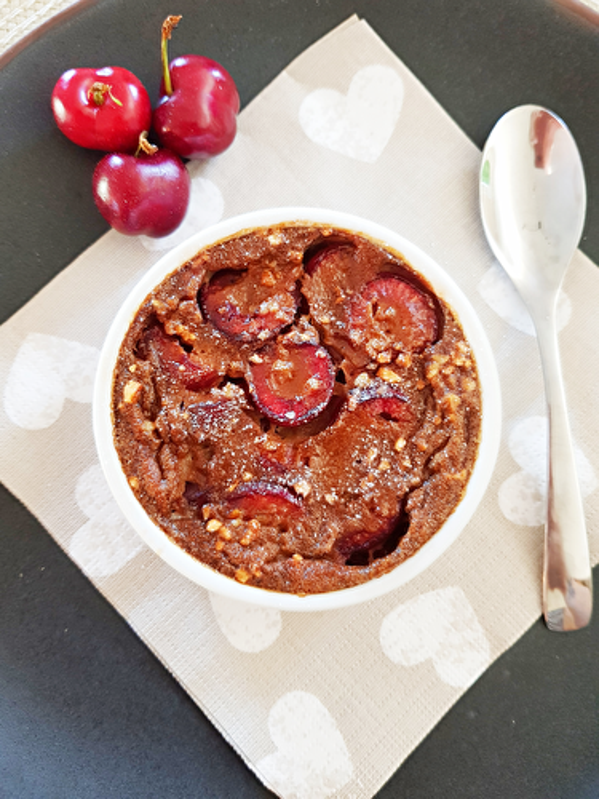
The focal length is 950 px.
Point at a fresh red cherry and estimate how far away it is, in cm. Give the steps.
Location: (195, 104)
Opposite edges: (176, 16), (206, 157)
Size in the image = √((206 − 176)² + (157 − 16)²) = 144 px
Actual size ≈ 3.5 cm
Distance = focal length × actual size ÷ size in the image = 950 × 3.5 ÷ 144 = 23.1 cm
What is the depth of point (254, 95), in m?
0.24
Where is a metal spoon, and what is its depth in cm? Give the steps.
Location: (539, 269)
Opposite edges: (524, 106), (572, 628)
Size in the image = √((572 − 524)² + (628 − 106)²) = 524 px
Actual size ≈ 13.3 cm
Distance = focal length × actual size ÷ size in the image = 950 × 13.3 ÷ 524 = 24.1 cm
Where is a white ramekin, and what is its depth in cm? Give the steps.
Location: (198, 566)
Opposite edges: (96, 445), (499, 384)
Size in the image = √((499 − 96)² + (445 − 384)²) = 408 px
Actual size ≈ 9.3 cm
Distance = focal length × actual size ÷ size in the image = 950 × 9.3 ÷ 408 = 21.7 cm
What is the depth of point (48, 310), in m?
0.24
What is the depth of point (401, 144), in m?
0.24
